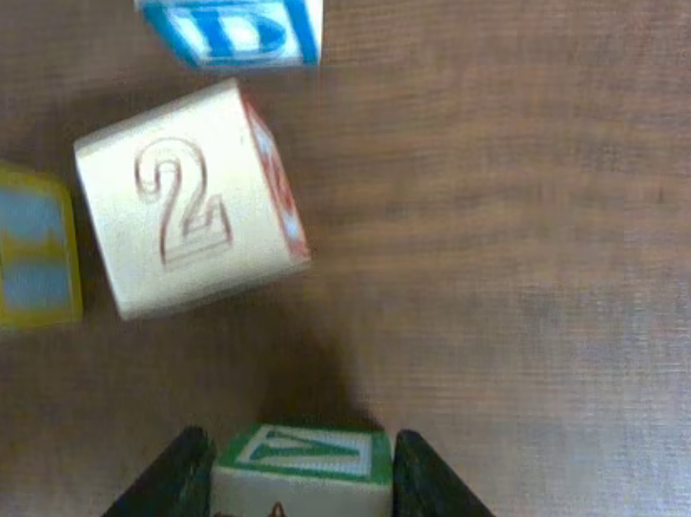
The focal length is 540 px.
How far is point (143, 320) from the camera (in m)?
0.12
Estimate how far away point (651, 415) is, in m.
0.11
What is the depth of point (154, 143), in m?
0.09
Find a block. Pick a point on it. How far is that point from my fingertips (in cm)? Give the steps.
Where the fingertips would meet: at (296, 456), depth ≈ 9.5 cm
Block: at (199, 235), depth ≈ 8.9 cm
Ahead = object depth − fingertip depth = 8.9 − 9.5 = -0.6 cm
Right of the fingertips ≈ -1.6 cm
Down from the fingertips ≈ -3.8 cm
Total distance = √(ahead² + right² + down²) = √((-0.6)² + (-1.6)² + (-3.8)²) = 4.2 cm
